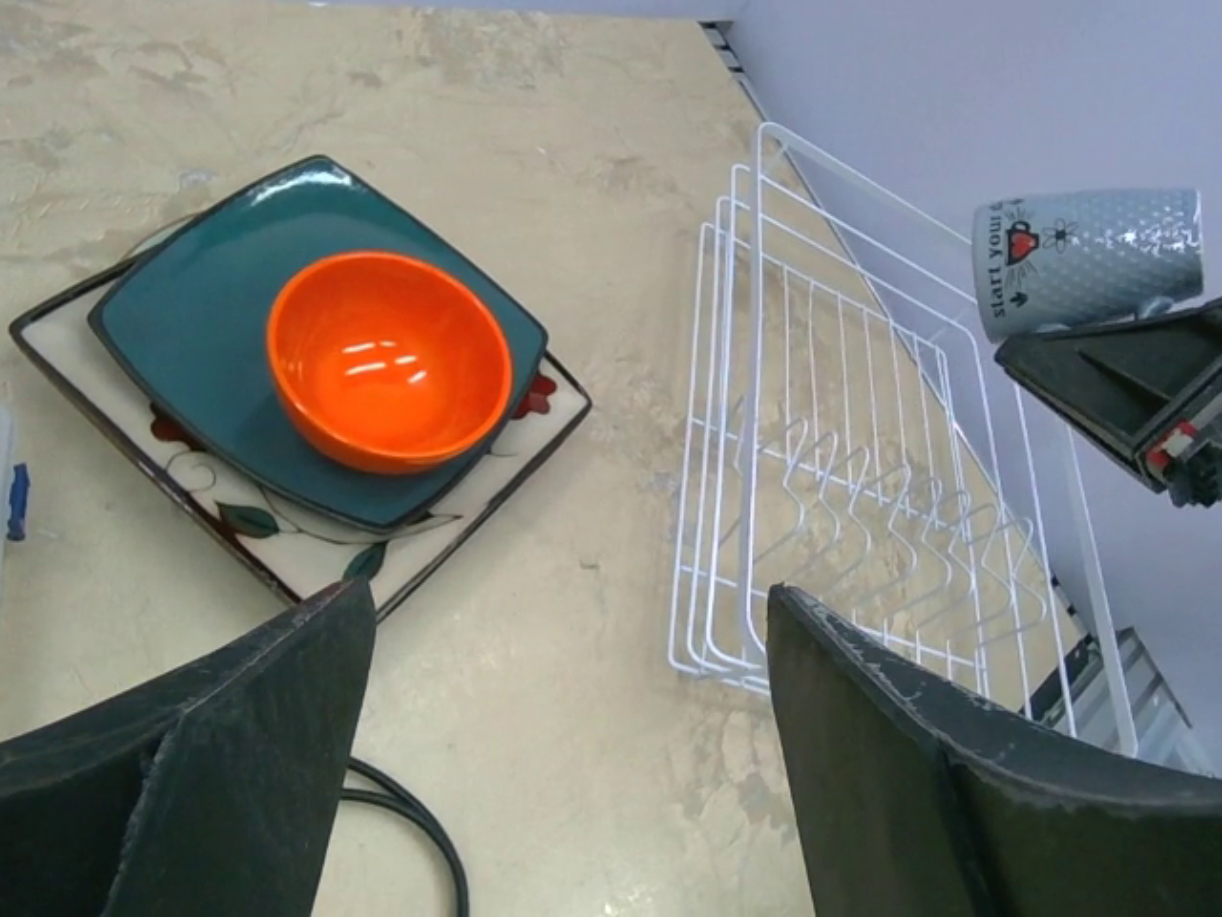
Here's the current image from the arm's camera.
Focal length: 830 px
From the lens, the mug at column 1089, row 258 is about 363mm away.
The mug at column 1089, row 258 is roughly 59mm across.
Looking through the camera, the orange bowl at column 386, row 344 is about 407mm away.
The dark teal squarish plate at column 178, row 323 sits 387mm from the camera.
